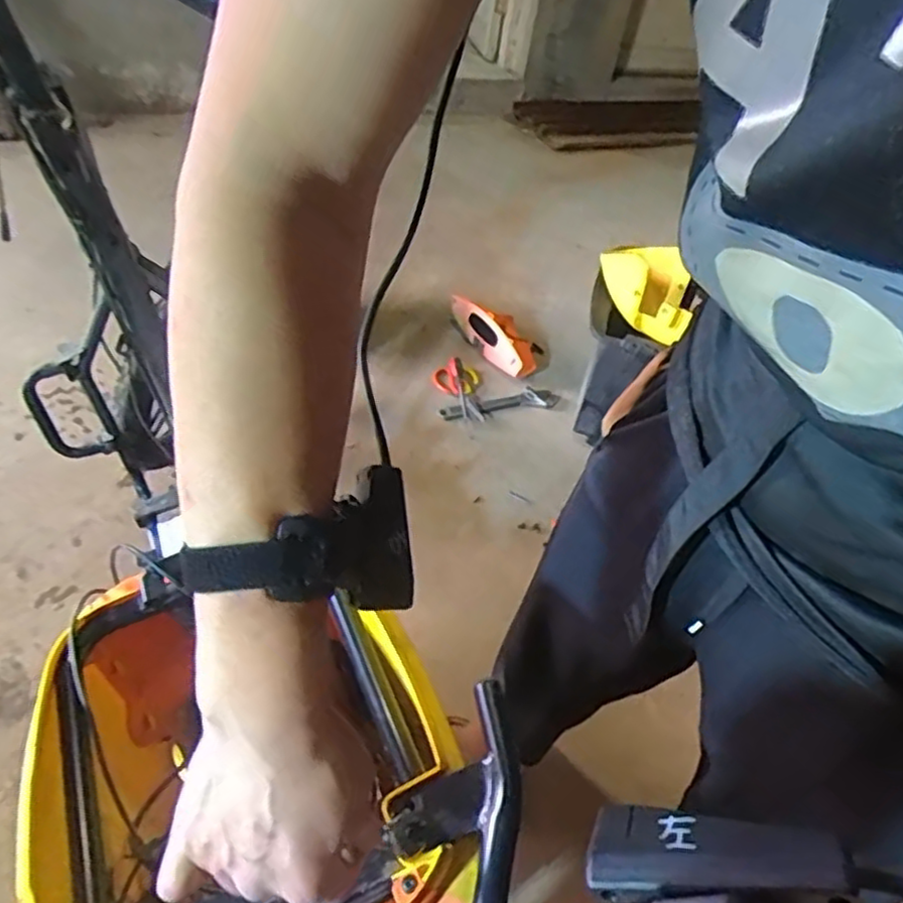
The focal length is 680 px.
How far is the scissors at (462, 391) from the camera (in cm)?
160.5
